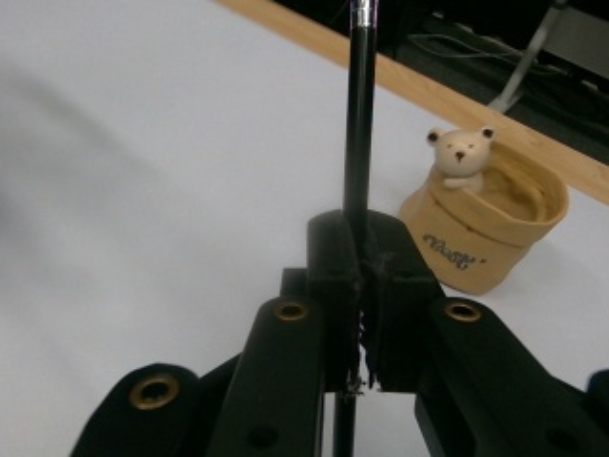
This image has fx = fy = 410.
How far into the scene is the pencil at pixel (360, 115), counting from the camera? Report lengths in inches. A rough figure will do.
The pencil at pixel (360, 115) sits about 4 inches away.
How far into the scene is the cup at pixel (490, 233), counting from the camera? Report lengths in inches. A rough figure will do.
The cup at pixel (490, 233) sits about 9 inches away.
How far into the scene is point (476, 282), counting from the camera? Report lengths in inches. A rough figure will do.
Point (476, 282) sits about 10 inches away.
